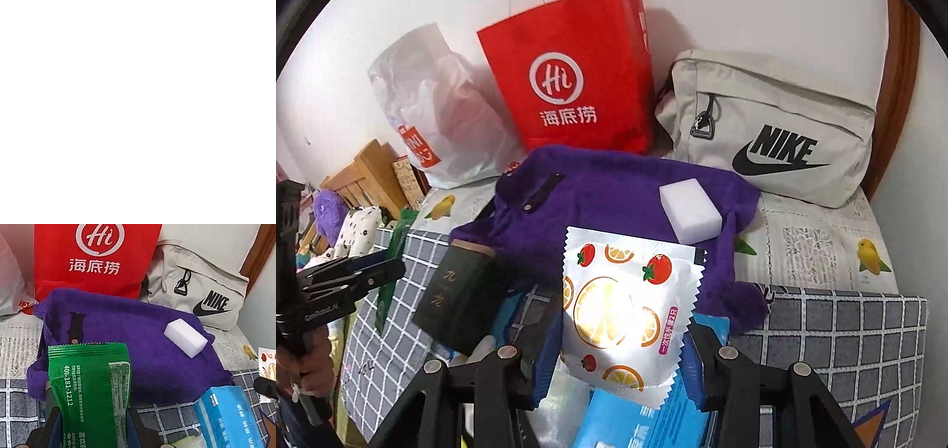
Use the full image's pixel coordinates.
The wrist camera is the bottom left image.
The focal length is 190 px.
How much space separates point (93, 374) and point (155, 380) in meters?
0.209

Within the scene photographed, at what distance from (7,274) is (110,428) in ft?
0.987

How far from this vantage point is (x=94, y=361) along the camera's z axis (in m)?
0.122

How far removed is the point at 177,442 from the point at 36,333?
286 mm

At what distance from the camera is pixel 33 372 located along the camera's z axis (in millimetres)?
193

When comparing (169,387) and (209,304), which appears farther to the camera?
(209,304)

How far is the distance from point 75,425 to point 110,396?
0.028 meters

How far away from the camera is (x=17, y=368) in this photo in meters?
0.243

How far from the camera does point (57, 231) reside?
27.7 cm

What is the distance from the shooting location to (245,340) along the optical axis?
585mm

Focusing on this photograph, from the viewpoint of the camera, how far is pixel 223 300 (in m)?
0.484

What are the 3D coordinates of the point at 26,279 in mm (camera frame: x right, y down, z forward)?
(-223, -126, 344)

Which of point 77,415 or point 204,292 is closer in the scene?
point 77,415

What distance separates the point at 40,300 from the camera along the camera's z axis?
364mm

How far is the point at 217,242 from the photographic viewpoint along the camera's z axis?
561mm

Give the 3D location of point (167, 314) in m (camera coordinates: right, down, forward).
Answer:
(0.066, -0.048, 0.434)

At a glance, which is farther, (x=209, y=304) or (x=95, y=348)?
(x=209, y=304)

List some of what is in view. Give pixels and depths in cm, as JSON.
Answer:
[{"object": "blue tissue pack", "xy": [232, 427], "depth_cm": 23.8}, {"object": "red paper bag", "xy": [100, 236], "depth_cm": 30.8}, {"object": "long green foil packet", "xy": [93, 427], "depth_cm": 10.4}]
